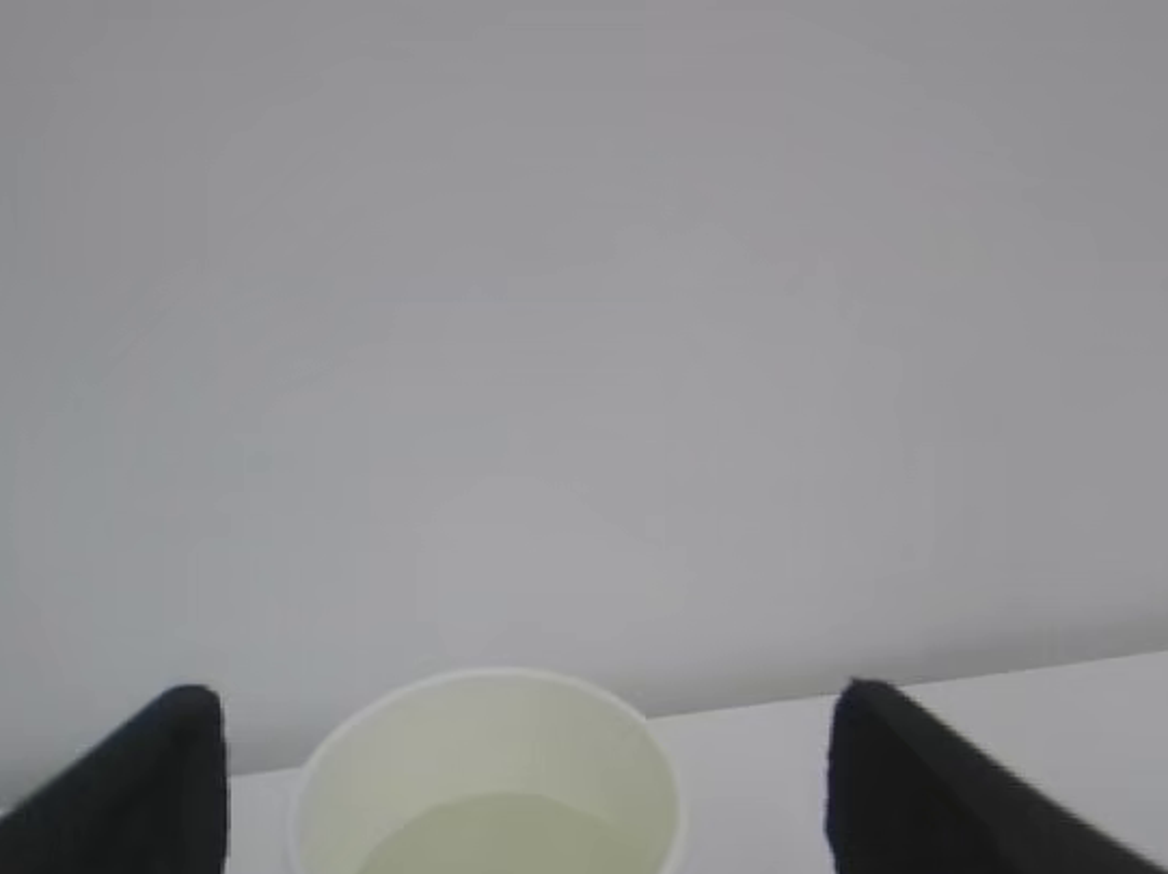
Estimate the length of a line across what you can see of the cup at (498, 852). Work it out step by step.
Real span ≈ 7.9 cm
Endpoints: (288, 852), (681, 852)
Span in pixels = 681 − 288 = 393 px
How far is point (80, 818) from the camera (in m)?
0.083
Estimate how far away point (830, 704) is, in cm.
42.5
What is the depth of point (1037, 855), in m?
0.078
